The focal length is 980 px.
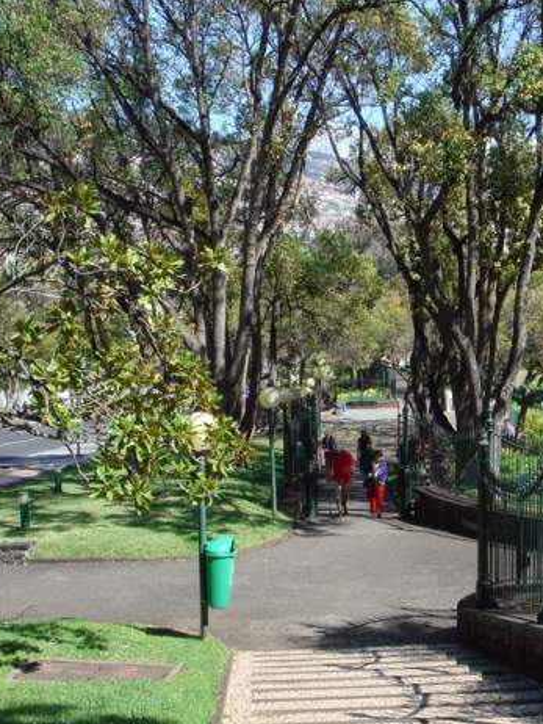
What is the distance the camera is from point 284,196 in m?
21.8

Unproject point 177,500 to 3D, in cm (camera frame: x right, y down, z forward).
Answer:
(-194, 287, 2046)

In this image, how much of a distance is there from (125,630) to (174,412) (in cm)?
385

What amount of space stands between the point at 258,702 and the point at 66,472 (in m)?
21.5

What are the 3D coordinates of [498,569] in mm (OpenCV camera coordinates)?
(2434, 2224, 10493)

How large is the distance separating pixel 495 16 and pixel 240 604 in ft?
39.3

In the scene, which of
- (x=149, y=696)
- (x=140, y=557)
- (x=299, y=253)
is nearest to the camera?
(x=149, y=696)

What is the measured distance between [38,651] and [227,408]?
13189 millimetres

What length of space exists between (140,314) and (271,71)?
16366 millimetres

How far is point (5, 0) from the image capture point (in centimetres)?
1623

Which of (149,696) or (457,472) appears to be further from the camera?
(457,472)

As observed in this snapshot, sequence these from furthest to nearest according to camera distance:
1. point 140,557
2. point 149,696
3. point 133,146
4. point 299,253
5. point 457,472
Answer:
point 299,253 > point 133,146 > point 457,472 > point 140,557 > point 149,696

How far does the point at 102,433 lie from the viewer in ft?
25.9

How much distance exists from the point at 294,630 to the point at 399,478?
10.6 metres

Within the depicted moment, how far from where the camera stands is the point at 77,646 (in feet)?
32.2

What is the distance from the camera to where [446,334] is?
20668 millimetres

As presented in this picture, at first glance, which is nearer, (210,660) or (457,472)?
(210,660)

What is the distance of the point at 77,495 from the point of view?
21.9 metres

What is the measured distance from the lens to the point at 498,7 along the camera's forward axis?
1716 cm

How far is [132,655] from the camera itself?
9537 millimetres

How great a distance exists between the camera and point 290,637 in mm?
11875

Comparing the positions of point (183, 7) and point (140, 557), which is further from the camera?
point (183, 7)

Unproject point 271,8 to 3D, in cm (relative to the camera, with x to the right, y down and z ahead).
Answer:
(0, -712, 1966)
